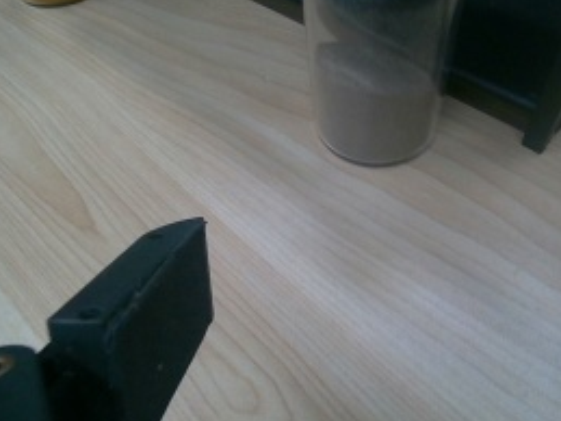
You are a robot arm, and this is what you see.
**Question:** Looking at this photo, is point [265, 415] or point [553, 144] farther from where the picture was taken?
**Answer:** point [553, 144]

**Question:** Is point [475, 3] in excess of 600 millimetres from the lens?
**Answer:** no

**Question:** Report the depth value at point [325, 200]. Use millimeters. Digits only.
**Answer:** 205

**Question:** What distance separates point [499, 168] from the camera (millimeters)? Digits only.
**Answer:** 202

